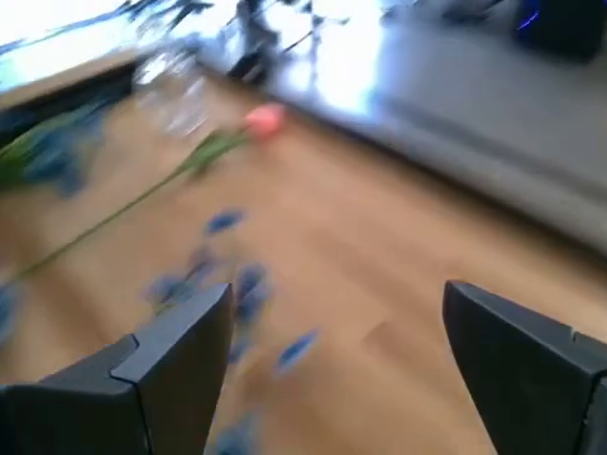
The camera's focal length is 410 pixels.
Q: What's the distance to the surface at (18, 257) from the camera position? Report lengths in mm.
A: 401
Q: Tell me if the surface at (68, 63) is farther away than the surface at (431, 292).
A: yep
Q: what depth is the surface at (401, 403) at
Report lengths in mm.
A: 282
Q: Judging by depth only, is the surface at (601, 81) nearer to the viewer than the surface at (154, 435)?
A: nope
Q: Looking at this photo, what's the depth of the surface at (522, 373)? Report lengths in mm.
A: 73
